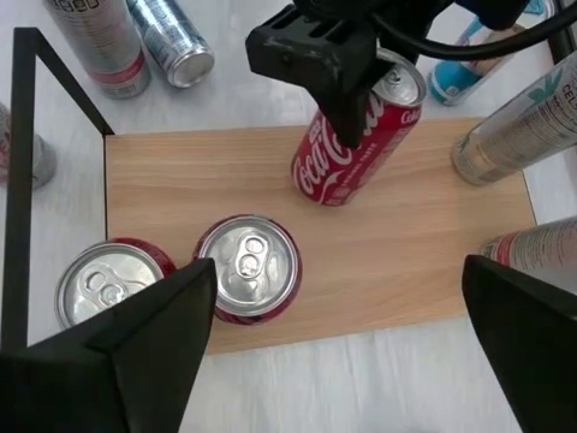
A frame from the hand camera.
my fingertips and the Coke can at <332, 168>, less than 4 in apart? (Y/N)
=> N
Identify whether the silver can at <174, 42> is left or right of the gripper in the image.
=> left
How far forward until the jaws are level with the silver can at <174, 42>?
=> 11.8 in
